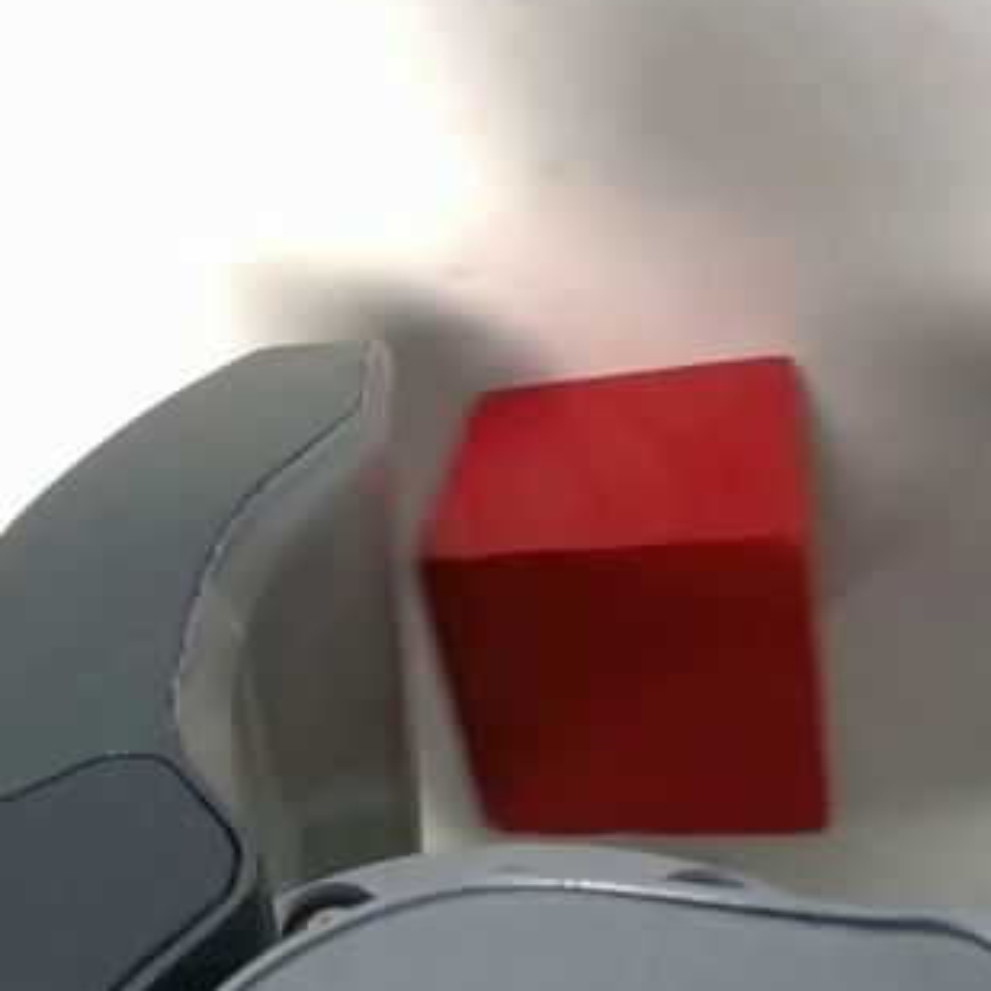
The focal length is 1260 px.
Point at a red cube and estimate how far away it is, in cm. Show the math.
Pixel: (617, 556)
Edge pixels: (434, 615), (812, 594)
Apparent size = √((812 - 434)² + (615 - 594)²) = 379 px
Physical size ≈ 3.8 cm
Depth = focal length × physical size / apparent size = 1260 × 3.8 / 379 = 12.6 cm
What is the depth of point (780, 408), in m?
0.142
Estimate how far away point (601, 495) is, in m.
0.135
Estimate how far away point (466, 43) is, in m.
0.143
